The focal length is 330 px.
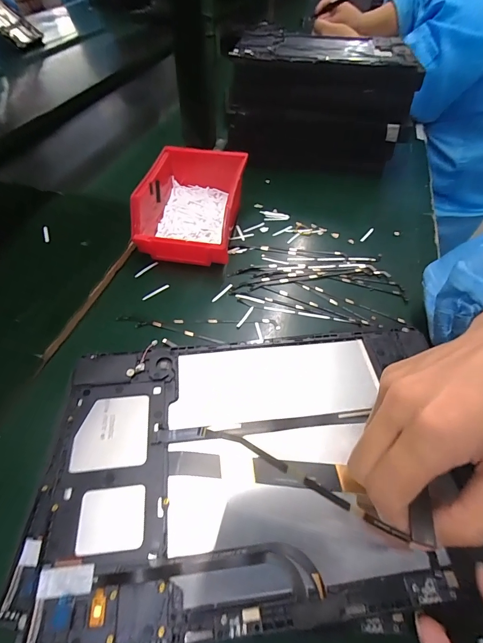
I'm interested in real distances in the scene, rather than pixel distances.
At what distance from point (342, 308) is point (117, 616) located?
0.294 m

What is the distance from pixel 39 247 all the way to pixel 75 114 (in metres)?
0.517

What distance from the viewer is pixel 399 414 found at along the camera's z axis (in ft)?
0.492

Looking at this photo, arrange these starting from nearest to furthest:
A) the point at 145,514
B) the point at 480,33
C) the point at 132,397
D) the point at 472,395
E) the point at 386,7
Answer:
the point at 472,395 → the point at 145,514 → the point at 132,397 → the point at 480,33 → the point at 386,7

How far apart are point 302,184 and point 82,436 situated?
45.8cm

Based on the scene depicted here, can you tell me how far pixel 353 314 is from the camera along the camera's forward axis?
34.0 centimetres

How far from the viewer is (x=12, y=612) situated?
15.2 centimetres

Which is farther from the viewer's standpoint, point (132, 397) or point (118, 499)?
point (132, 397)

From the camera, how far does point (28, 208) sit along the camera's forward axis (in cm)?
43.8

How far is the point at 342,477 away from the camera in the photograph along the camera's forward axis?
0.181 m

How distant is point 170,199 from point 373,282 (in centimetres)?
26.7

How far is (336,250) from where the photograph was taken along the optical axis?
15.80 inches

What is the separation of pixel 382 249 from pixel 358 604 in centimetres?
35.4

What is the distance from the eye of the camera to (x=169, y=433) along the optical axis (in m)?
0.191

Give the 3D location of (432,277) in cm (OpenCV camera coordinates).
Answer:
(17.1, -4.0, 29.7)

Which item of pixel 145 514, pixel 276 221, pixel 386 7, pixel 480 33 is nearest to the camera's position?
pixel 145 514

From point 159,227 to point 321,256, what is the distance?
0.652 feet

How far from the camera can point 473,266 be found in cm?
20.7

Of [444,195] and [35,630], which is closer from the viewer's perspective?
[35,630]

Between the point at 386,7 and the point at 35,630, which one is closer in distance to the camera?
the point at 35,630

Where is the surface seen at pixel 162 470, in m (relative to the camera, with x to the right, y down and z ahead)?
(-0.043, 0.082, 0.180)

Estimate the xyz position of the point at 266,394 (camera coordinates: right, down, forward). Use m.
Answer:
(0.019, 0.055, 0.252)

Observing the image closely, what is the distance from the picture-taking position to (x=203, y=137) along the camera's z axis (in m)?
0.551
